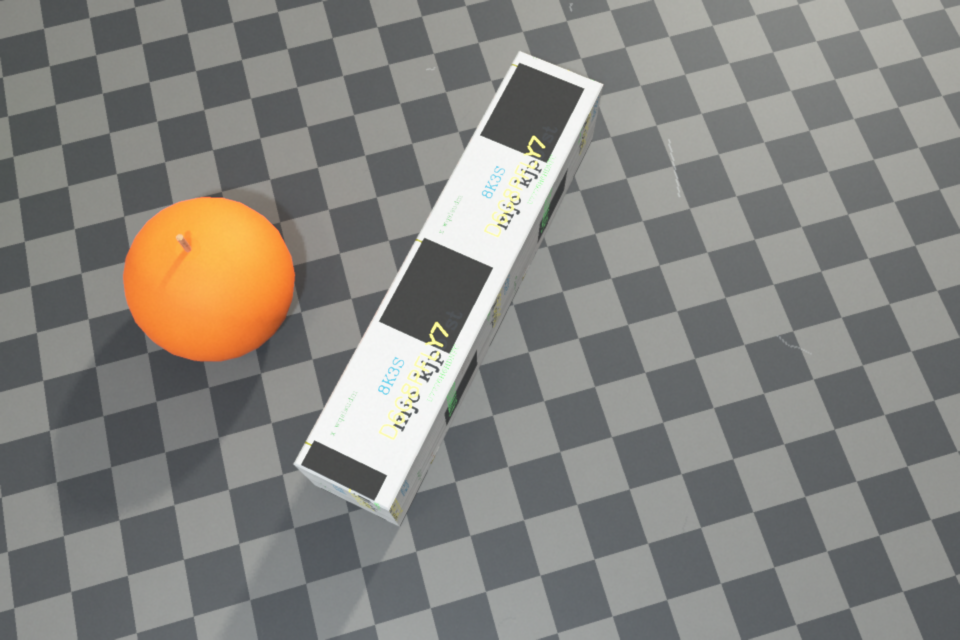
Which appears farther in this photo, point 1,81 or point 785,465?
point 1,81

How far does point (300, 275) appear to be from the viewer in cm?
39.9

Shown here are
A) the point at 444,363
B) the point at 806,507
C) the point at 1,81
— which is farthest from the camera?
the point at 1,81

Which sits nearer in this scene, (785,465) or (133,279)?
(133,279)

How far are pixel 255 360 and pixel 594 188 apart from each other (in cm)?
16.4

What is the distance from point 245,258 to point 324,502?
10.0 cm

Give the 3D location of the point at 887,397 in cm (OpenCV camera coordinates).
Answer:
(16.5, 3.1, 37.9)

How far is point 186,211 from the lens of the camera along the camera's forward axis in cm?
34.8

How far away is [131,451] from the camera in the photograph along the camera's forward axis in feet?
1.226

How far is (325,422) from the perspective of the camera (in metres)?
0.330

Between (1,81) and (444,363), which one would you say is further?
(1,81)

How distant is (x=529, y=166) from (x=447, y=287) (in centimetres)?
5.9

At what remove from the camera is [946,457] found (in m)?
0.370

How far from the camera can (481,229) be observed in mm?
355

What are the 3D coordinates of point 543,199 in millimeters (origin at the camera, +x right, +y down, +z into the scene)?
(24, -46, 359)

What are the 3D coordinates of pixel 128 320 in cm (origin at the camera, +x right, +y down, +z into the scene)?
(-14.8, 0.0, 39.2)

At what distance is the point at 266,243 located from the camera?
0.351 metres

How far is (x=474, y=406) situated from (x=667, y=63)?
18.6cm

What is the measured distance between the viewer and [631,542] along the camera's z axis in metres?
0.360

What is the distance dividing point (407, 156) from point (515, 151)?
0.070 metres

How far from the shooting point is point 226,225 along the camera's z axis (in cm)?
34.5

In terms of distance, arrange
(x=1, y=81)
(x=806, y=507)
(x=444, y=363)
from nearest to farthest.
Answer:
(x=444, y=363) < (x=806, y=507) < (x=1, y=81)
